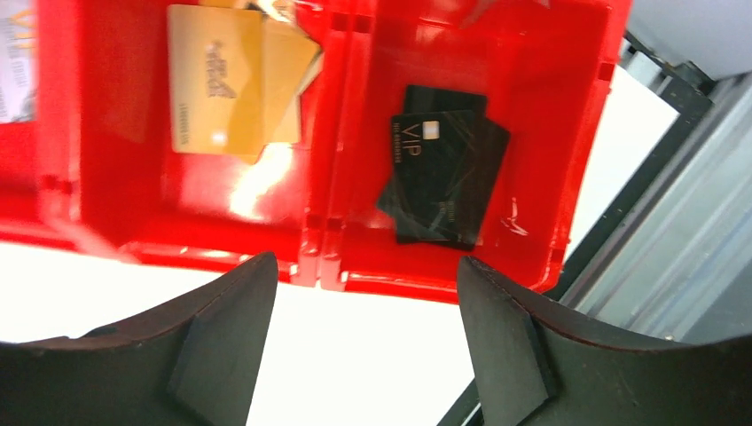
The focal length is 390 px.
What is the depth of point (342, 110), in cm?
16.9
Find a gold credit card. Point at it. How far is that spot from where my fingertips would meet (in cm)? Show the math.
Where the fingertips would meet: at (365, 259), depth ~ 14.9 cm
Gold credit card: at (215, 33), depth ~ 22.7 cm
Forward = object depth - fingertip depth = 22.7 - 14.9 = 7.8 cm
Right of the fingertips ~ -9.1 cm
Down from the fingertips ~ -12.5 cm
Distance = sqrt(forward**2 + right**2 + down**2) = sqrt(7.8**2 + (-9.1)**2 + (-12.5)**2) = 17.3 cm
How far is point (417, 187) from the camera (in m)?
0.25
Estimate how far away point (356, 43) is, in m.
0.16
